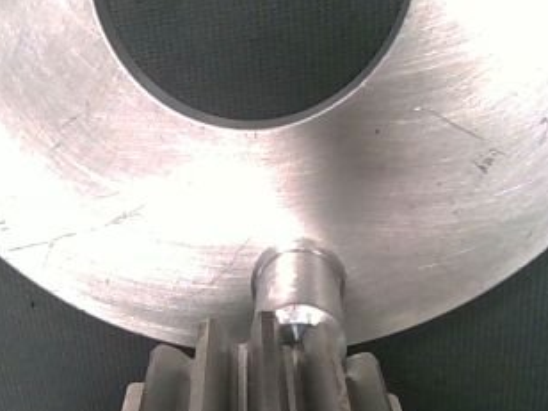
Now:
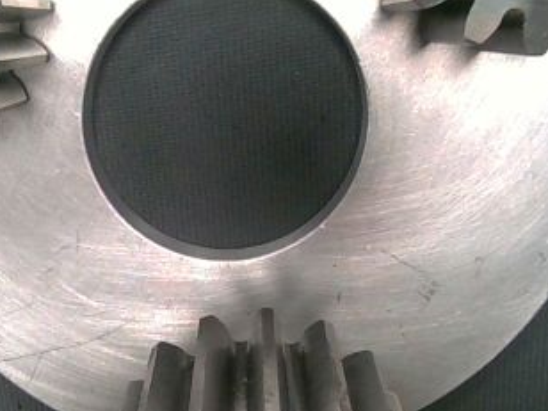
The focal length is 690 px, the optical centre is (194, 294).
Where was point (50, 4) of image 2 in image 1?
out of view
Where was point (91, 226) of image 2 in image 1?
[102, 93]
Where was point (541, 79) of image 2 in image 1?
out of view
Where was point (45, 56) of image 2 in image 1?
out of view
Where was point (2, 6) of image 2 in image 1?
out of view
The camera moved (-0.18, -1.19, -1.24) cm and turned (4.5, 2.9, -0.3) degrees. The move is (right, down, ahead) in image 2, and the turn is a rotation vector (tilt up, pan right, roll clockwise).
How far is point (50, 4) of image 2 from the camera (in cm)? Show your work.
In image 1: out of view, so can't triangulate
Depth by eye ≈ 11.1 cm
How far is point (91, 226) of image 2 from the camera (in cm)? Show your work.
In image 1: (102, 93)
Lens distortion: small
Corrected for the turn = (102, 93) rotated by (-4.5, -2.9, 0.3) degrees = (69, 149)
Shift in y = 149 − 226 = -77 px
Pixels from centre = 149 − 294 = -145 px
Depth = (focal length × move down − pixels from centre × move ahead) ÷ shift = (690 × (-1.19) − (-145) × (-1.24)) ÷ (-77) = (-821.1 − 179.8) ÷ (-77) = -1000.9 ÷ (-77) = 13.0 cm
